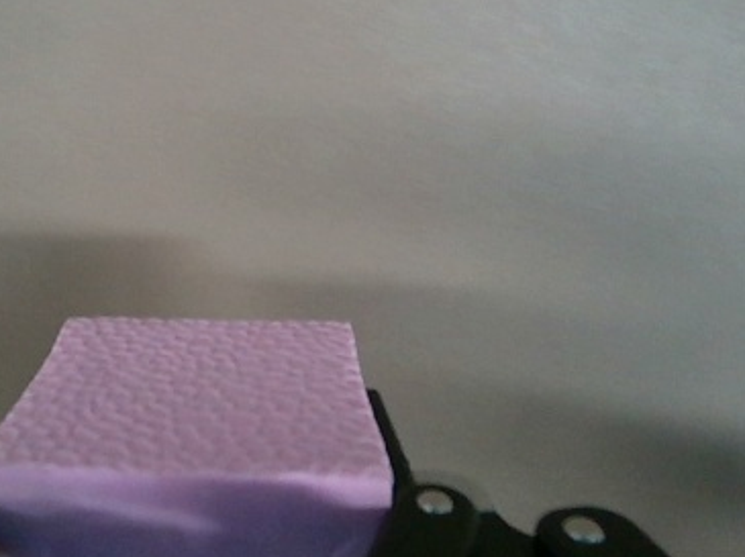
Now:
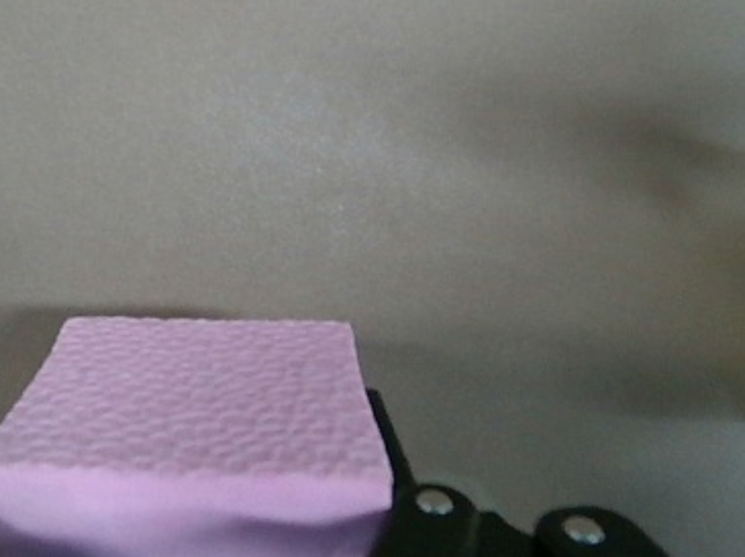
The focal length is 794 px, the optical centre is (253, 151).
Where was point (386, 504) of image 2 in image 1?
on the gripper
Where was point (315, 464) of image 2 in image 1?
moved
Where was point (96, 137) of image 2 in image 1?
[738, 312]
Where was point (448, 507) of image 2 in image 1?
on the gripper
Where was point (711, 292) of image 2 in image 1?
out of view
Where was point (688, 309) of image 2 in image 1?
out of view
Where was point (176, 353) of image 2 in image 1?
moved
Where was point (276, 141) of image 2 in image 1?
out of view
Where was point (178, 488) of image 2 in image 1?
moved
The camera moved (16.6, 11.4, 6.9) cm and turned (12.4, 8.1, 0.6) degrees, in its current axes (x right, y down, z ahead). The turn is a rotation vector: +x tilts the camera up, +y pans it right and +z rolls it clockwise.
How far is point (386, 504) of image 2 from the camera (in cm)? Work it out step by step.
Same point in image 1: it moves with the camera, so can't triangulate
Estimated depth ≈ 11.5 cm
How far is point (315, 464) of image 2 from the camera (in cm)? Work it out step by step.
Same point in image 1: it moved, so can't triangulate
Estimated depth ≈ 11.3 cm
